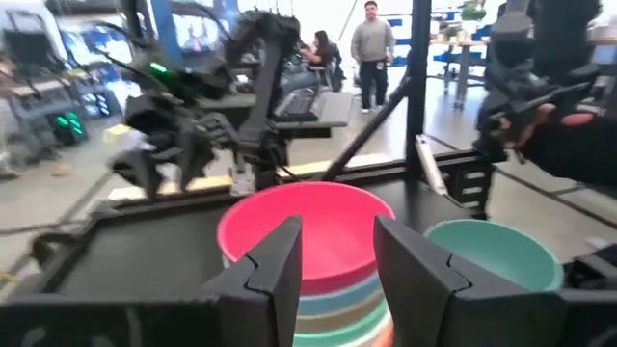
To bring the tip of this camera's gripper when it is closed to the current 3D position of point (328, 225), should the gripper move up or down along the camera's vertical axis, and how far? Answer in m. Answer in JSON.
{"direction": "down", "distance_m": 0.032}

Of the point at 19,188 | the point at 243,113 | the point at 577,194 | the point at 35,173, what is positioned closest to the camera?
the point at 243,113

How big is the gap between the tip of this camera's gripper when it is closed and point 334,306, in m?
0.128

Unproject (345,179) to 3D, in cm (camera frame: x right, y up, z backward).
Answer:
(8.2, -0.8, -73.8)

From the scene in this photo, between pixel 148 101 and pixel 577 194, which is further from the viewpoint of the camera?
pixel 577 194

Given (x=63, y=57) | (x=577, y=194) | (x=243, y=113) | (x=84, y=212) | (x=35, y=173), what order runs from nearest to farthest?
(x=243, y=113)
(x=577, y=194)
(x=84, y=212)
(x=35, y=173)
(x=63, y=57)

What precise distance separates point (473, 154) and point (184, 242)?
0.732 meters

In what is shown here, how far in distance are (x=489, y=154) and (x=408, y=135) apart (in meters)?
0.249

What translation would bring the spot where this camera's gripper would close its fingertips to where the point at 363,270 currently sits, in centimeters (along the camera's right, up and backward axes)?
(2.7, -4.6, -10.6)

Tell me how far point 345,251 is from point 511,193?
2.564 meters

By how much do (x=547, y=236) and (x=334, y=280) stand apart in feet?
7.225

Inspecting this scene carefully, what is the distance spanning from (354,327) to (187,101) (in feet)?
1.312

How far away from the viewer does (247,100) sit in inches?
46.10

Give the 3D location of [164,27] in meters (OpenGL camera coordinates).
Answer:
(-0.487, 0.494, -1.027)

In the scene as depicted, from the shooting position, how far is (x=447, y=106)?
15.211 feet

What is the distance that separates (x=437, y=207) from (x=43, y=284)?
68.6 cm

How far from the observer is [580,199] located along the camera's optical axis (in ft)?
7.236

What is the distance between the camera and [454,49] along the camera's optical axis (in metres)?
4.513

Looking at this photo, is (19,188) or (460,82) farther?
(460,82)

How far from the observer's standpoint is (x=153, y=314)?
0.035m

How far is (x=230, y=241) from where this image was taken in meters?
0.268

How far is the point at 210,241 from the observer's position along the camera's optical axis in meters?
0.566

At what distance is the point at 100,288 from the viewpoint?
470mm

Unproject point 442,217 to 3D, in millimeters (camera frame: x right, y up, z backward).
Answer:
(252, -79, -593)

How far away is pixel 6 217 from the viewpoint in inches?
101.48

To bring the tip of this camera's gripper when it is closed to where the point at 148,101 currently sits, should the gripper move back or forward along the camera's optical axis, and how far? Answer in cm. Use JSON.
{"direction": "forward", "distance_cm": 28.8}
